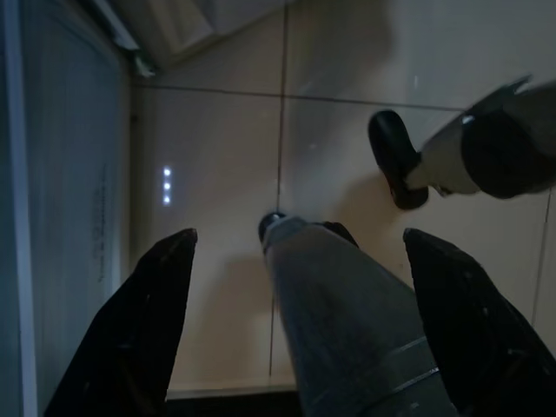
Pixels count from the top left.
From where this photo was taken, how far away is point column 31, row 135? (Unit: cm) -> 29.1
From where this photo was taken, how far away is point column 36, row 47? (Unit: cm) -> 29.3
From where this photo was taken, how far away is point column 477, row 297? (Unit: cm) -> 7.5
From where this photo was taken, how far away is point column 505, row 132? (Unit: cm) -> 30.7
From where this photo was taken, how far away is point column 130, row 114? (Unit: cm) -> 56.3
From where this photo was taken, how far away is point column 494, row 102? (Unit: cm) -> 32.4
